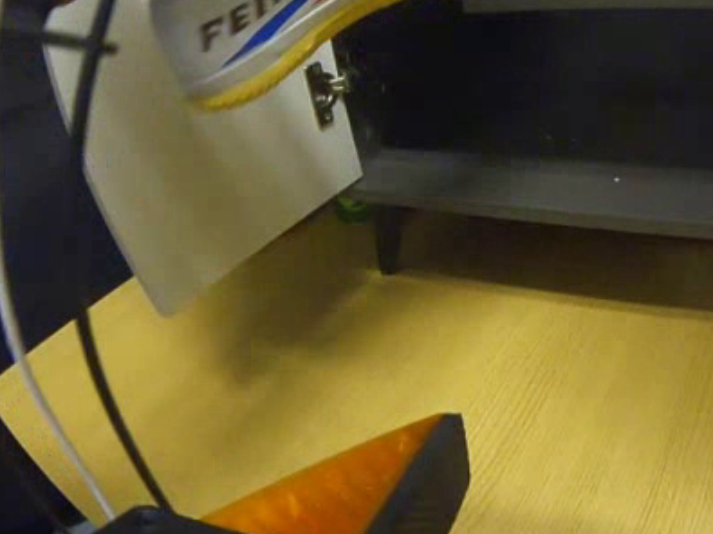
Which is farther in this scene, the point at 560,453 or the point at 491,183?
the point at 491,183

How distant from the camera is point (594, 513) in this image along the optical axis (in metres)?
0.320

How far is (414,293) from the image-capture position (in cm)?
58.0

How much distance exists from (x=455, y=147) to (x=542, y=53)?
0.219 m

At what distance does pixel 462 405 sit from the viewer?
44.0cm

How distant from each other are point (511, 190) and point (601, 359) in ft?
0.575

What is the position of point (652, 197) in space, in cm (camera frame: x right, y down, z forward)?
(22.3, -5.7, 39.0)

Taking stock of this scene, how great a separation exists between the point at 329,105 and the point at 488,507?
1.264 feet

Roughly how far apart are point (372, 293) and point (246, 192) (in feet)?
0.654

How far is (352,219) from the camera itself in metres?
0.734

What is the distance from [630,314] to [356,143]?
12.43 inches

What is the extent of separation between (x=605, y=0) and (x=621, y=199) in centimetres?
33.3

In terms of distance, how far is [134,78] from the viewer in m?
0.367

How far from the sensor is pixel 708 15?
0.478m

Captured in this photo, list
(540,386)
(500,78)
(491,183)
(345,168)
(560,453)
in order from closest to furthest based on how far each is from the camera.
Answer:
(560,453)
(540,386)
(491,183)
(345,168)
(500,78)

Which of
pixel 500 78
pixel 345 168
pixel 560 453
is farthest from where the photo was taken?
pixel 500 78

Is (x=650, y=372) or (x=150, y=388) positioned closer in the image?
(x=650, y=372)

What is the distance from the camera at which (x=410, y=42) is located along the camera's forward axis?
1.917 ft

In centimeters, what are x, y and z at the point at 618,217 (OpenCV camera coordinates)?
(19.0, -3.9, 38.5)

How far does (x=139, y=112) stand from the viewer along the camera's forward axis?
1.242 ft

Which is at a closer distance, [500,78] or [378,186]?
[378,186]

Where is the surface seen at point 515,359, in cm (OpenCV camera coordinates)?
(12.6, 8.9, 46.0)

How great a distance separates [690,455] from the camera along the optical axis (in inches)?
12.77
